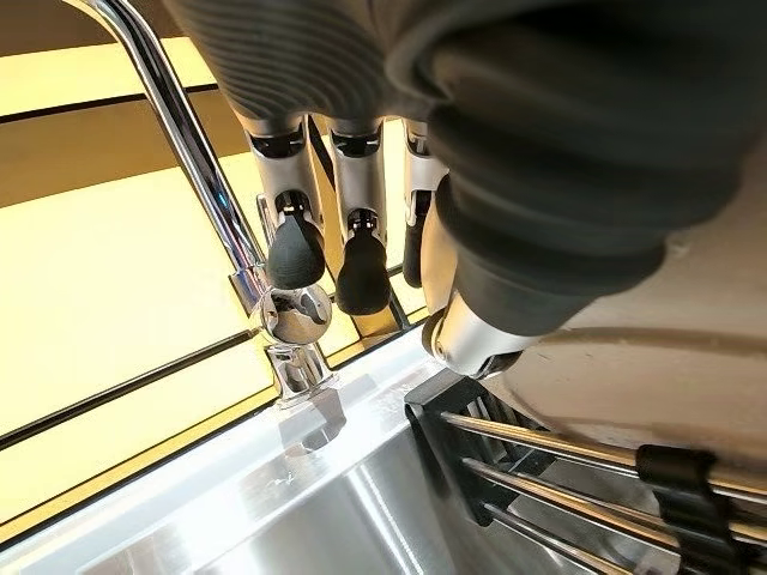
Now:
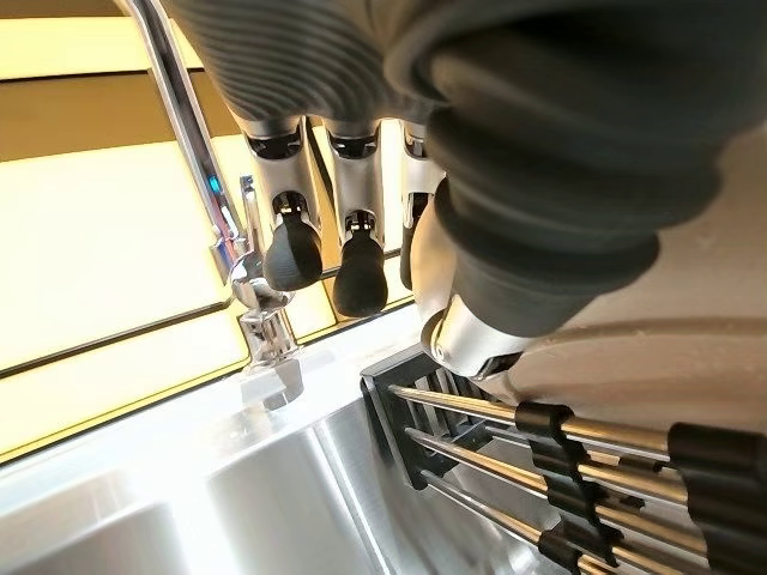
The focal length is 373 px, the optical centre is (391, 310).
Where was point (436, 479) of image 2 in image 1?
[501, 513]
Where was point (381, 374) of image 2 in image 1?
[430, 401]
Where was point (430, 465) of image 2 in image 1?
[492, 497]
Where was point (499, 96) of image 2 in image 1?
on the gripper
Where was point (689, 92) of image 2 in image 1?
on the gripper
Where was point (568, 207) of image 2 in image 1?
on the gripper
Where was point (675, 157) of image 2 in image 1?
on the gripper
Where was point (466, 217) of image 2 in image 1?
on the gripper
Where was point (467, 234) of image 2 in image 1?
on the gripper
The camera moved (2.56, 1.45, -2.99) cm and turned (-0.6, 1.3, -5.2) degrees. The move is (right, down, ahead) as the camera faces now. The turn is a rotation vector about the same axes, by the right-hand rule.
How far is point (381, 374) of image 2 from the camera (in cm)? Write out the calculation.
Match in image 1: (430, 401)
Lens distortion: small
Corrected for the turn = (430, 401) rotated by (0.6, -1.3, 5.2) degrees = (413, 399)
Disparity in x = 413 - 381 = 32 px
Pixels from centre = 413 - 391 = 22 px
Depth = (focal length · move right - pixels from centre · move ahead) / disparity = (373 · 2.56 - 22 · (-2.99)) / 32 = (954.88 - (-65.78)) / 32 = 1020.66 / 32 = 31.9 cm
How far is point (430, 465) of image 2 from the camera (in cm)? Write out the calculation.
Match in image 1: (492, 497)
Lens distortion: small
Corrected for the turn = (492, 497) rotated by (0.6, -1.3, 5.2) degrees = (466, 499)
Disparity in x = 466 - 430 = 36 px
Pixels from centre = 466 - 391 = 75 px
Depth = (focal length · move right - pixels from centre · move ahead) / disparity = (373 · 2.56 - 75 · (-2.99)) / 36 = (954.88 - (-224.25)) / 36 = 1179.13 / 36 = 32.8 cm
